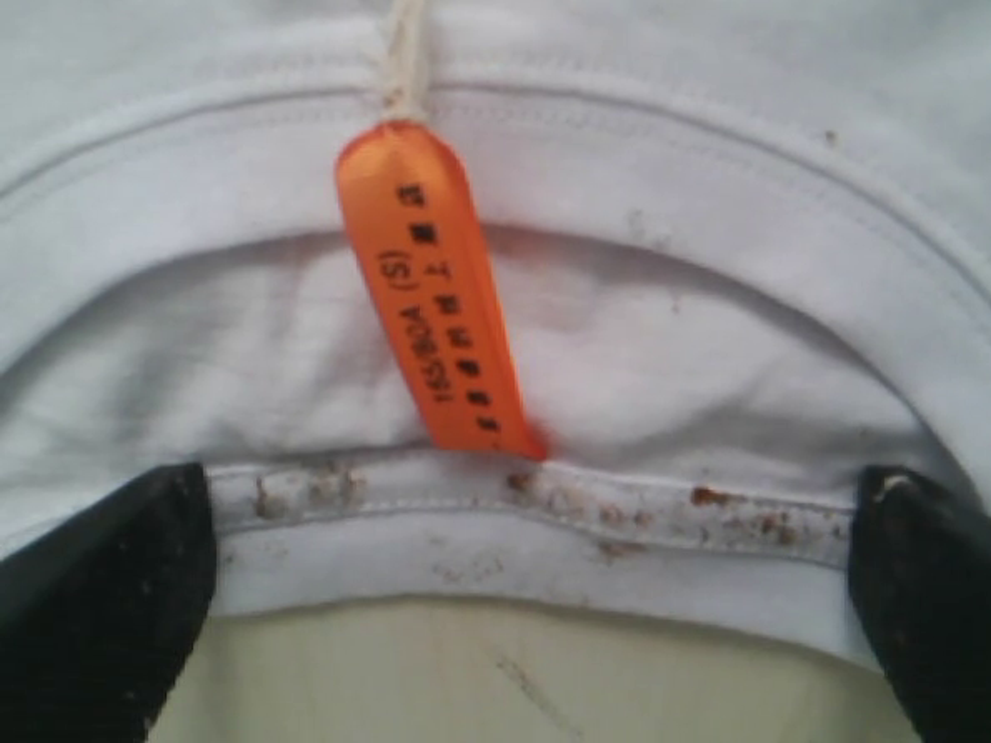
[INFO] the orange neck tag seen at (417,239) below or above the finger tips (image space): above
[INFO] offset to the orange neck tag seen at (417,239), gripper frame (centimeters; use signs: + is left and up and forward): 1.5, 4.5, -0.7
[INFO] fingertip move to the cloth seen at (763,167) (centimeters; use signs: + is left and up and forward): -2.9, 5.1, 0.6
